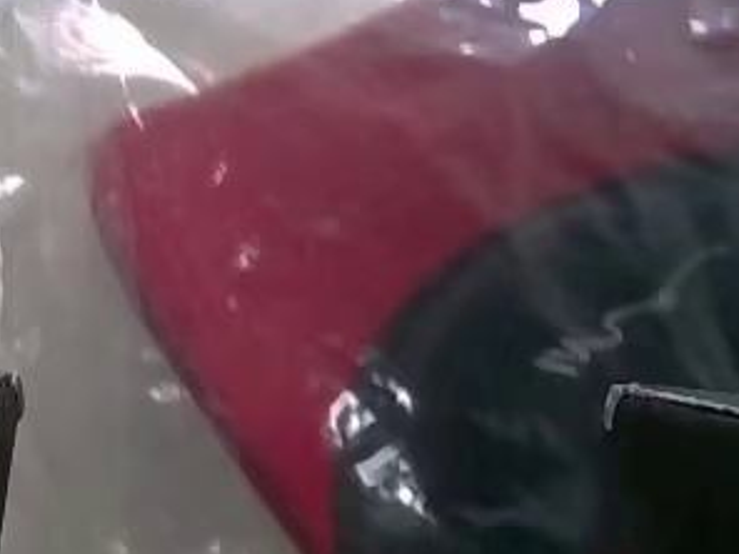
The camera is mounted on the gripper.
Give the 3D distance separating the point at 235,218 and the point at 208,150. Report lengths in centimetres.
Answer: 1.5 centimeters
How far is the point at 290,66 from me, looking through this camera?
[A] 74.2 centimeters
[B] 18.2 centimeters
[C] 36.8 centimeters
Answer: [B]
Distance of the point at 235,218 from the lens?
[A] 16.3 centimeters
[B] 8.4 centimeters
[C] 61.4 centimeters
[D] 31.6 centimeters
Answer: [A]
